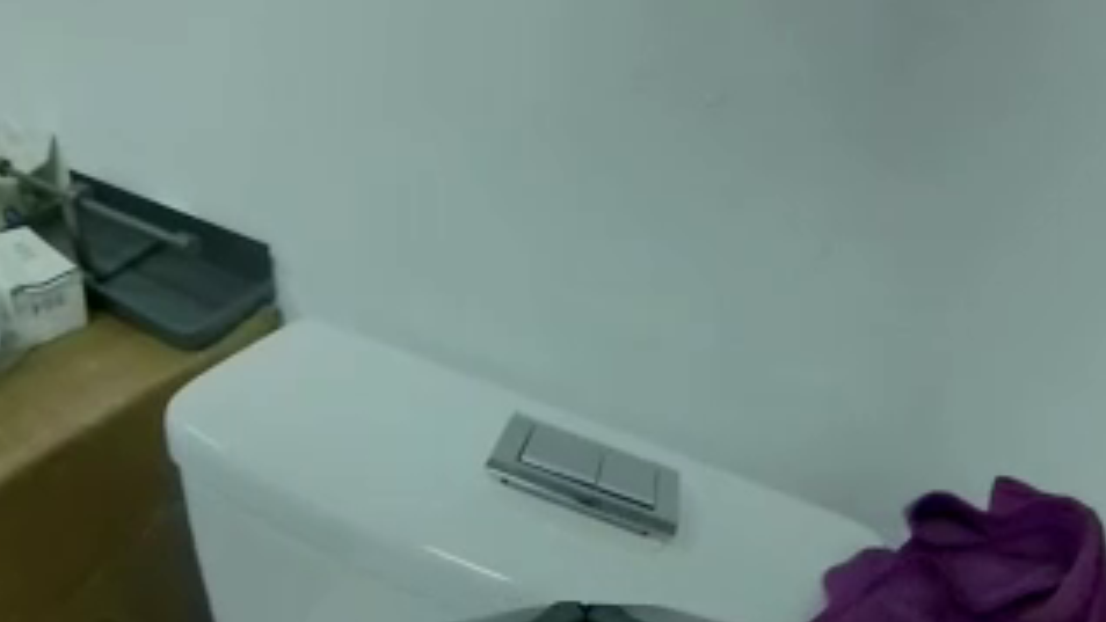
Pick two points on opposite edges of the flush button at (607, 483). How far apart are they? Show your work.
Real size ≈ 8.8 cm
Opposite edges: (496, 443), (679, 510)
Apparent size = sqrt((679 - 496)^2 + (510 - 443)^2) = 195 px
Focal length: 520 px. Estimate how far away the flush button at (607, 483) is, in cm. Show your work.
Depth = focal length * real size / apparent size = 520 * 8.8 / 195 = 23.5 cm
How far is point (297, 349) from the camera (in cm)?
26.6
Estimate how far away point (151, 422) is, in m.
0.306
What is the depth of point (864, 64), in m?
0.275
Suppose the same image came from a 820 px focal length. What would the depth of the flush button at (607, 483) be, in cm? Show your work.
Depth = focal length * real size / apparent size = 820 * 8.8 / 195 = 37.0 cm
